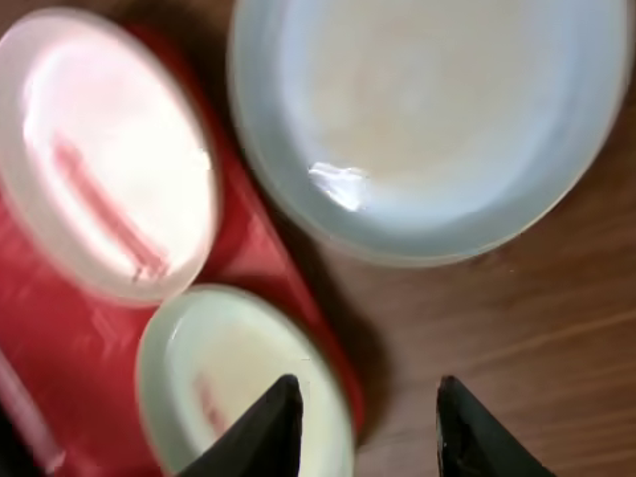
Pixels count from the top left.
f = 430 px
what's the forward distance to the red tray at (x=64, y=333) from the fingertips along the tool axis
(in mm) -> 236 mm.
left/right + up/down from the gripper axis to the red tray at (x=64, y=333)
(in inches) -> Move the gripper 10.7 in to the left and 6.5 in down.
